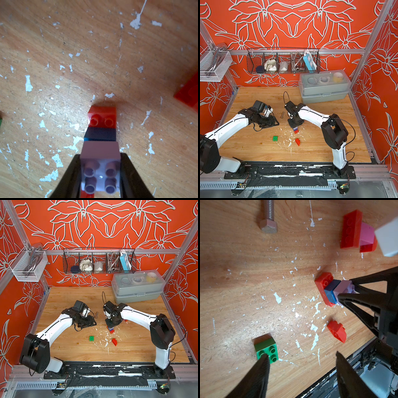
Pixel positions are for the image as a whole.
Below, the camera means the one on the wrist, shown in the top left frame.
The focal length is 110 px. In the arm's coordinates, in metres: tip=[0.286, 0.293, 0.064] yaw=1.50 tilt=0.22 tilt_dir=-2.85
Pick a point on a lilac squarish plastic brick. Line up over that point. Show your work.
Lilac squarish plastic brick: pixel (101, 150)
Going straight down, the gripper lands at: (101, 160)
Error right in the image ≈ -0.001 m
Error up in the image ≈ 0.011 m
Image right, in the arm's axes = (cos(yaw), sin(yaw)) = (cos(1.50), sin(1.50)) = (0.071, 0.997)
Image up, in the arm's axes = (-sin(yaw), cos(yaw)) = (-0.997, 0.071)
Move = error right × image right + error up × image up = -0.001 × (0.071, 0.997) + 0.011 × (-0.997, 0.071) = (-0.011, 0.000) m
Goal = tip + move = (0.286, 0.293) + (-0.011, 0.000) = (0.275, 0.293) m
Distance to move = √((-0.011)² + 0.000²) = 0.011 m
Lined up before the move (within 0.02 m)? 0.011 < 0.02, so yes
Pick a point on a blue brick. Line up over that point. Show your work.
Blue brick: pixel (99, 134)
Going straight down, the gripper lands at: (101, 160)
Error right in the image ≈ -0.004 m
Error up in the image ≈ 0.012 m
Image right, in the arm's axes = (cos(yaw), sin(yaw)) = (cos(1.50), sin(1.50)) = (0.071, 0.997)
Image up, in the arm's axes = (-sin(yaw), cos(yaw)) = (-0.997, 0.071)
Move = error right × image right + error up × image up = -0.004 × (0.071, 0.997) + 0.012 × (-0.997, 0.071) = (-0.012, -0.003) m
Goal = tip + move = (0.286, 0.293) + (-0.012, -0.003) = (0.274, 0.290) m
Distance to move = √((-0.012)² + (-0.003)²) = 0.012 m
Lined up before the move (within 0.02 m)? 0.012 < 0.02, so yes
